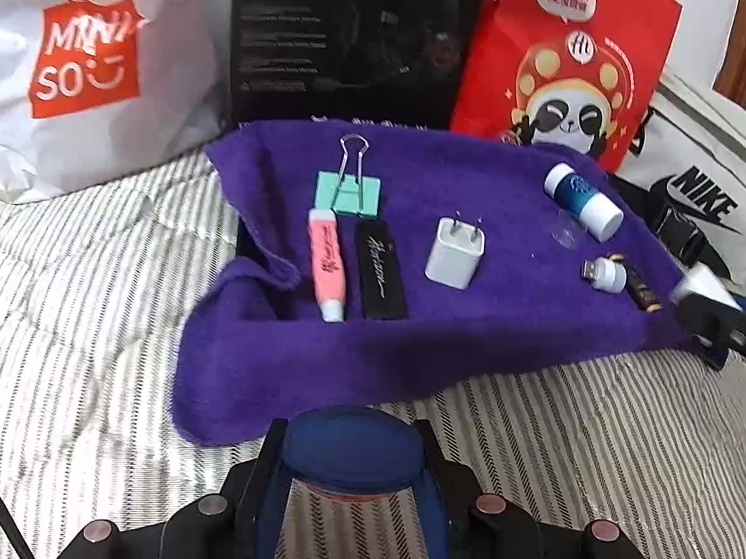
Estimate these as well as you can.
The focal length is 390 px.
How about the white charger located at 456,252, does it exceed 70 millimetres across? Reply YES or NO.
NO

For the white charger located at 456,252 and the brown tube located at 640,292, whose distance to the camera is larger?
the brown tube

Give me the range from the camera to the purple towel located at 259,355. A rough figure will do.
147 millimetres

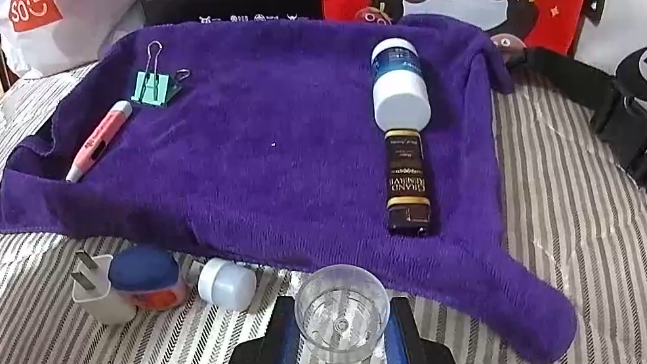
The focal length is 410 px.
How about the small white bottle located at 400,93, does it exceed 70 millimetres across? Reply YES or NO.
NO

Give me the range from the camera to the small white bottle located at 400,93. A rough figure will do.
237 millimetres

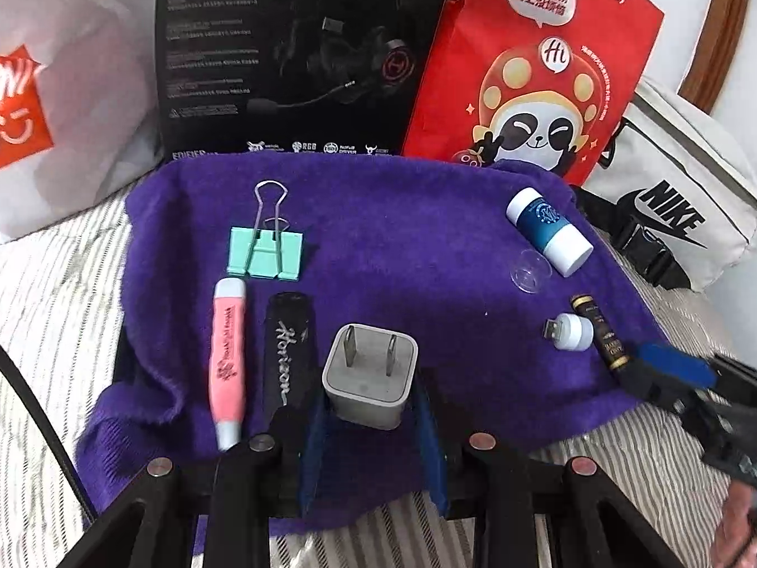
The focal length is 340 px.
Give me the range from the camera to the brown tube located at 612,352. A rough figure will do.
194 millimetres

